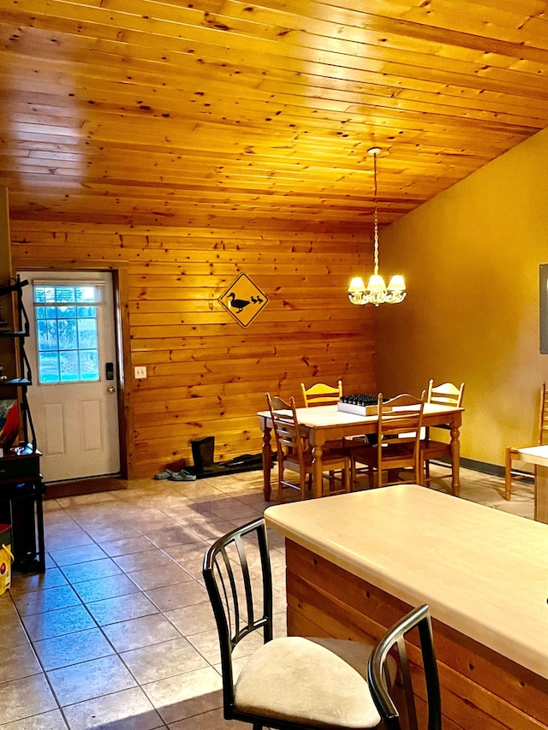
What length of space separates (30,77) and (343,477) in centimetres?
352

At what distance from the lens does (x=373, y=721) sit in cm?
136

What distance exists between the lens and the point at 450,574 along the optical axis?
1489 millimetres

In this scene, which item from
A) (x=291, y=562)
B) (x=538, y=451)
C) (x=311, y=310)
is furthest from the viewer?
(x=311, y=310)

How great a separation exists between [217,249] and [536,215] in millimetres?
2956

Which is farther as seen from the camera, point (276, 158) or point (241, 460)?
point (241, 460)

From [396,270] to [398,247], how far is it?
0.81ft

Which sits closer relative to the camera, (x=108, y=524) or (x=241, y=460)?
(x=108, y=524)

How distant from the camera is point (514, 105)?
189 inches

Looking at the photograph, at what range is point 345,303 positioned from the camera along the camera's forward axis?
7.29 m

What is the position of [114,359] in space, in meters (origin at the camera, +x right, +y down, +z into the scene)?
(-1.53, -0.05, 6.24)

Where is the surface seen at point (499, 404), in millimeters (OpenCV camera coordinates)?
(2051, 358, 5926)

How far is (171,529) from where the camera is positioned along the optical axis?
4.71 m

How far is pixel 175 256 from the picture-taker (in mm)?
6309

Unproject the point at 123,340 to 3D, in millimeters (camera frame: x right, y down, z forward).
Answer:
(-1400, -231, 6074)

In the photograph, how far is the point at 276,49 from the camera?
141 inches

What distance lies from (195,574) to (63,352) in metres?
2.98

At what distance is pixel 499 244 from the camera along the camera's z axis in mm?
5812

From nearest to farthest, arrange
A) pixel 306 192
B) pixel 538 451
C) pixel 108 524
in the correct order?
pixel 538 451, pixel 108 524, pixel 306 192

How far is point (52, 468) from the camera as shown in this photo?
6.03 m

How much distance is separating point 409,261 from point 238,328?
193 centimetres

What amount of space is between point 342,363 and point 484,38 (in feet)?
13.2

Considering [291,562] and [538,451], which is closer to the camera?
[291,562]
